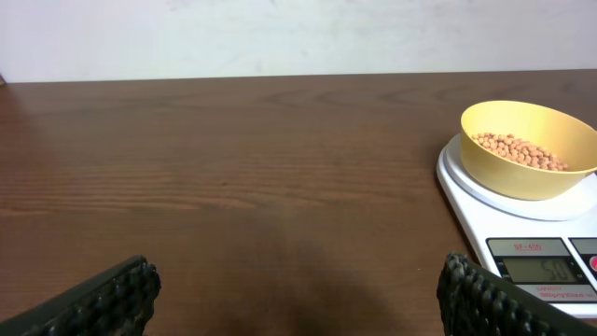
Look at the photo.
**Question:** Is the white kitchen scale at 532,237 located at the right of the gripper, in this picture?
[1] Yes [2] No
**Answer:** 1

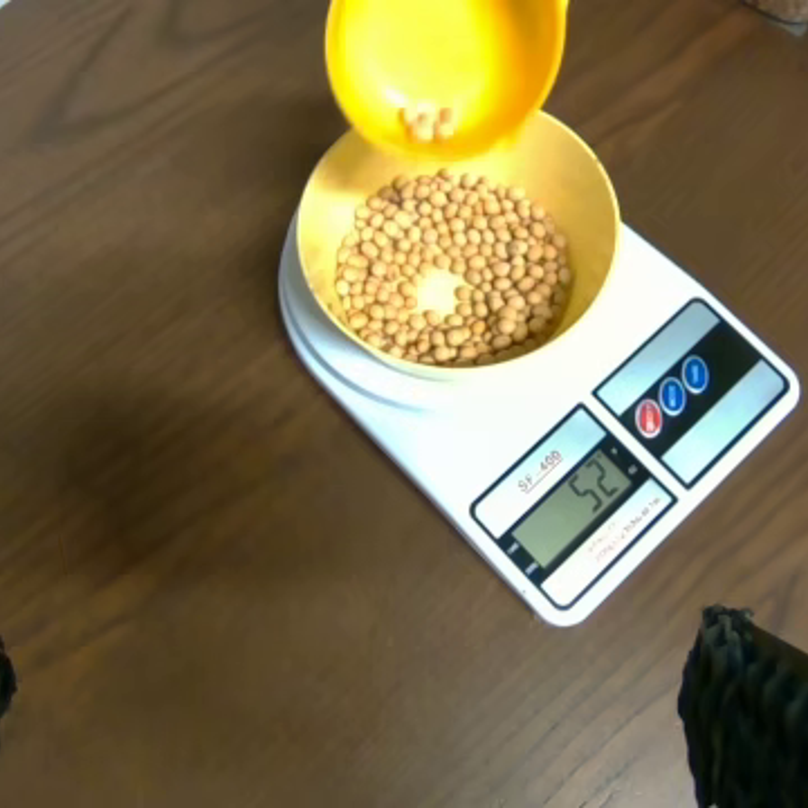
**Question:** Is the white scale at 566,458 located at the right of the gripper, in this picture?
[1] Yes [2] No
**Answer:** 1

